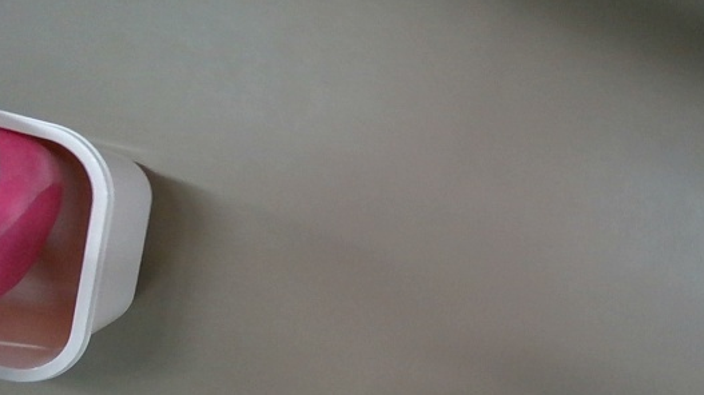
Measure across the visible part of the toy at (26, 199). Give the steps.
Physical span ≈ 12.5 cm
Endpoints: (26, 135), (26, 274)
Span in pixels = 274 − 135 = 139 px
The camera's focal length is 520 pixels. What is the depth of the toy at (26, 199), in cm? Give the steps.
Distance from the camera = focal length × physical span ÷ span in pixels = 520 × 12.5 ÷ 139 = 46.8 cm
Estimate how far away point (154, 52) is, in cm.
57.2
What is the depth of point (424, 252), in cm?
60.8
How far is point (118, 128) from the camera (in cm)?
58.1
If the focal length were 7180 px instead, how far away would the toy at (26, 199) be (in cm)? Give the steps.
Distance from the camera = focal length × physical span ÷ span in pixels = 7180 × 12.5 ÷ 139 = 645.7 cm
